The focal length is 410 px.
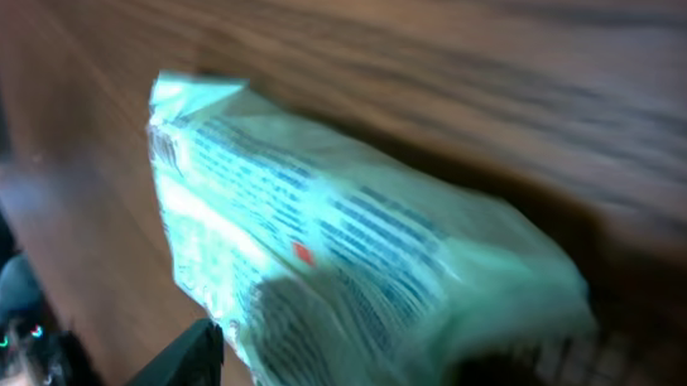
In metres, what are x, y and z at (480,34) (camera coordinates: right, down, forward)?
(0.023, -0.027, 0.070)

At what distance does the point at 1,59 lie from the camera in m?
0.33

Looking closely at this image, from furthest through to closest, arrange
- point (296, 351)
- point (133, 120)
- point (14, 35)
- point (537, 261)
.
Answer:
1. point (14, 35)
2. point (133, 120)
3. point (296, 351)
4. point (537, 261)

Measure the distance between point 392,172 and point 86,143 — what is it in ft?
0.73

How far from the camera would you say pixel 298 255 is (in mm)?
84

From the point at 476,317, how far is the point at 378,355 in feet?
0.06

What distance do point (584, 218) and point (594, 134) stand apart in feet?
0.04

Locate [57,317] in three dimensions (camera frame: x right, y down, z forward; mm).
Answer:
(-363, 158, 501)

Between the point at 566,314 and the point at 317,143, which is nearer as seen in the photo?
the point at 566,314

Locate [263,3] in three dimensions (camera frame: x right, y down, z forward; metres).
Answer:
(-0.020, -0.048, 0.103)

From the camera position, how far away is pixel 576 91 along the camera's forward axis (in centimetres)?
6.3

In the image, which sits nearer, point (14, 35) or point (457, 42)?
point (457, 42)

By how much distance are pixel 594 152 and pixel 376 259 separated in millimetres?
38

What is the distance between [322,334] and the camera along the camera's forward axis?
8.2 centimetres

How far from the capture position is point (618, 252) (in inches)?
2.57

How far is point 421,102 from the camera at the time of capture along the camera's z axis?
8.1 centimetres

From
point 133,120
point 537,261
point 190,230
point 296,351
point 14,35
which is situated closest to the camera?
point 537,261

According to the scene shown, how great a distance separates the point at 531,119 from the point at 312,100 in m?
0.05

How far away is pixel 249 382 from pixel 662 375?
146 mm

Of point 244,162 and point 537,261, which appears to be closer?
point 537,261

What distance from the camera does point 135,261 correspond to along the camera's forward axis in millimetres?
226

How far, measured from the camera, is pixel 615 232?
65 mm

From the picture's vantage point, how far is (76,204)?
0.931 ft
